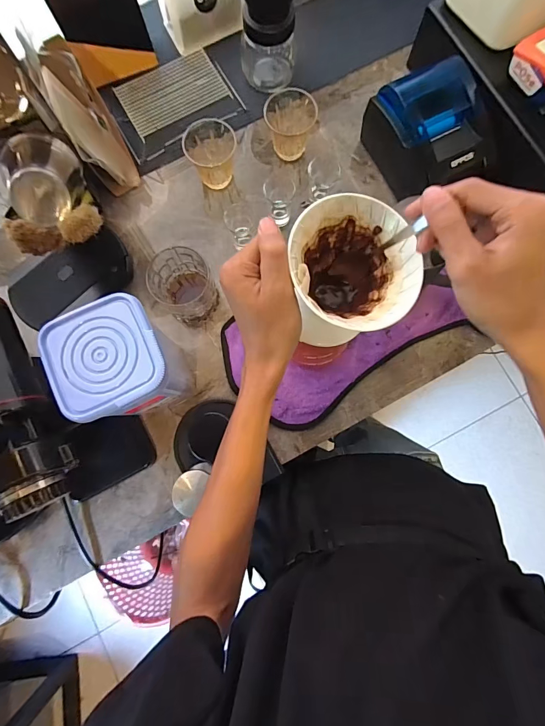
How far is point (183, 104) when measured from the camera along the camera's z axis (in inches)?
21.73

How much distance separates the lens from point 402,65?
605mm

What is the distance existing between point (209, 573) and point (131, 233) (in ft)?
1.621

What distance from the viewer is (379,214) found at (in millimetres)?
309

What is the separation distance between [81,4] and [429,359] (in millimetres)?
686

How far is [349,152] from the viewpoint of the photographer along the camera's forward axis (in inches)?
23.12

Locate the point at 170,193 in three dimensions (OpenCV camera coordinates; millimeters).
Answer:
(-163, -271, 580)

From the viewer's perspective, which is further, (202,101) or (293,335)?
(202,101)

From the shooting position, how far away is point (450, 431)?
138.8cm

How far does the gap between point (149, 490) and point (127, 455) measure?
0.187 ft

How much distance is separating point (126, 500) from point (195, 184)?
489 mm

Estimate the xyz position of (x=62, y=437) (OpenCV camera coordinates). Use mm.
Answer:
(-282, 100, 489)

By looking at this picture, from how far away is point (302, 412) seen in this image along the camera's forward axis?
1.703 feet

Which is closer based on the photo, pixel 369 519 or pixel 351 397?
pixel 369 519

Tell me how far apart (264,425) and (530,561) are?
1396 mm

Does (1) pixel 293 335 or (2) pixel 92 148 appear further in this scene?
(2) pixel 92 148

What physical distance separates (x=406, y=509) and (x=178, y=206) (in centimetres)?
53.8

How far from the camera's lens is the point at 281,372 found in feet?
1.008

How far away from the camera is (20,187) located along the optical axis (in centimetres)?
39.2

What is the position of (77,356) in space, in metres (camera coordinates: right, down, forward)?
(-0.186, -0.006, 0.346)

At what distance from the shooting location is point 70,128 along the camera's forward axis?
51.4 centimetres

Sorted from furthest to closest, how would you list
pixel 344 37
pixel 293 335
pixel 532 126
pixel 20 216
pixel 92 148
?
pixel 344 37 → pixel 92 148 → pixel 532 126 → pixel 20 216 → pixel 293 335

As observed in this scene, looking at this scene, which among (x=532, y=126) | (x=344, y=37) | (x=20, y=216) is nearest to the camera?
(x=20, y=216)
